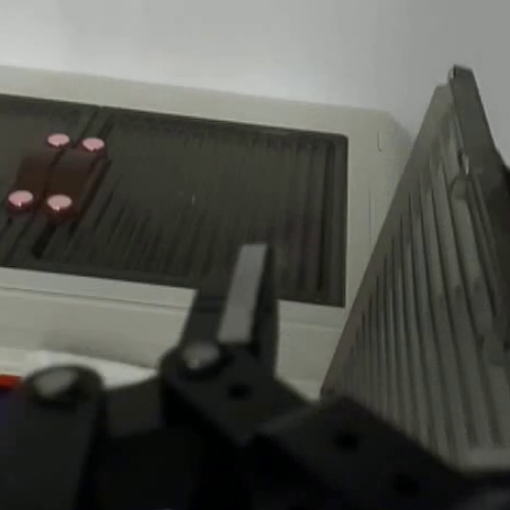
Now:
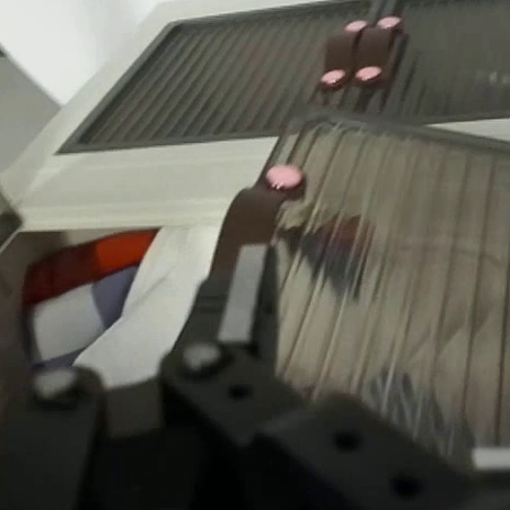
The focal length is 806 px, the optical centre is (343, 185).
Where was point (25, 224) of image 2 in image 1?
out of view
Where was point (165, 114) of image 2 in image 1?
out of view
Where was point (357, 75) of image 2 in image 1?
[48, 202]
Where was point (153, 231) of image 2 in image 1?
out of view
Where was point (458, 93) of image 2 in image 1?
[145, 245]
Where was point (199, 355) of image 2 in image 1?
on the gripper
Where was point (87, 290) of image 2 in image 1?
out of view
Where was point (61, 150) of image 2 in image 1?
out of view
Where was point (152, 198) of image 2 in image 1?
out of view
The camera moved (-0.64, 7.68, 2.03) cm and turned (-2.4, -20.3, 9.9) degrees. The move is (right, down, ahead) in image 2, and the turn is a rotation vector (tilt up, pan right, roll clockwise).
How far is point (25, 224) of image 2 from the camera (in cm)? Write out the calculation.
In image 1: out of view, so can't triangulate
Depth by eye ≈ 51.5 cm
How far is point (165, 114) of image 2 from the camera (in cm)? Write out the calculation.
In image 1: out of view, so can't triangulate
Depth by eye ≈ 57.1 cm
